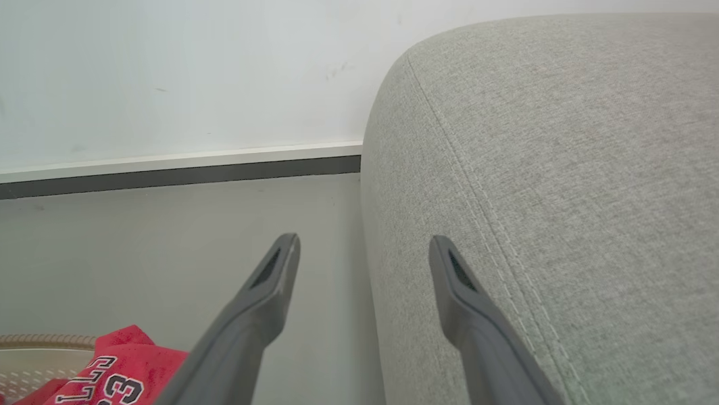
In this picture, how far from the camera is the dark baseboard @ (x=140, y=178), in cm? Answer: roughly 64.6 cm
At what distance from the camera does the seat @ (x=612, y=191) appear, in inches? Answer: roughly 4.9 in
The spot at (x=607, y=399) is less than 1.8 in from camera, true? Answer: no
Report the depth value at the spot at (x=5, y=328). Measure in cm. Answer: roughly 43.5 cm
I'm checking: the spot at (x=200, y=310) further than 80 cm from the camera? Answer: no
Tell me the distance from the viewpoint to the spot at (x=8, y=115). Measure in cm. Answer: roughly 54.7 cm
